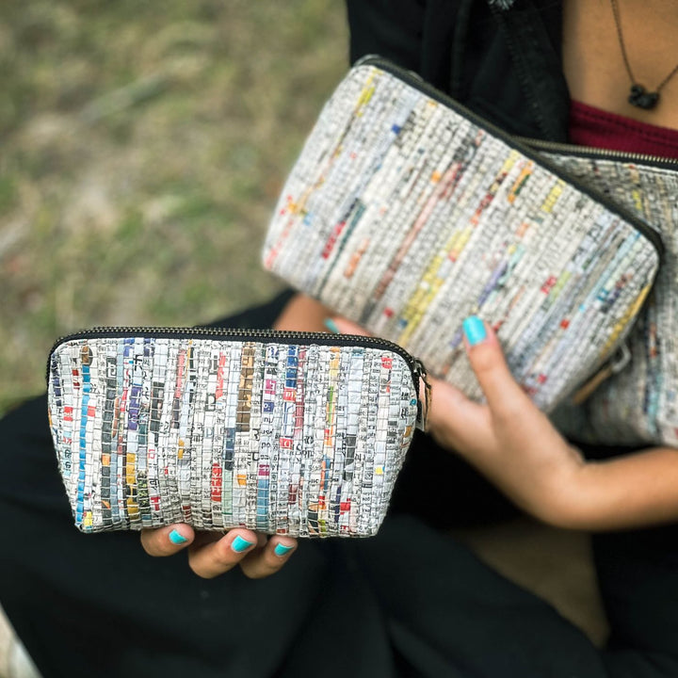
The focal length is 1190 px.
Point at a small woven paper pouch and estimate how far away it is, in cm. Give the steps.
Position in the image: (458, 235)
Endpoints: (299, 156), (630, 329)
Size in the image = √((630 - 299)² + (329 - 156)²) = 373 px
True size ≈ 21.0 cm
Distance from the camera = focal length · true size / size in the image = 1190 · 21.0 / 373 = 67.0 cm
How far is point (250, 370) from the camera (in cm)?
60.1
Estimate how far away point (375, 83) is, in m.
0.666
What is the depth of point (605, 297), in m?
0.661
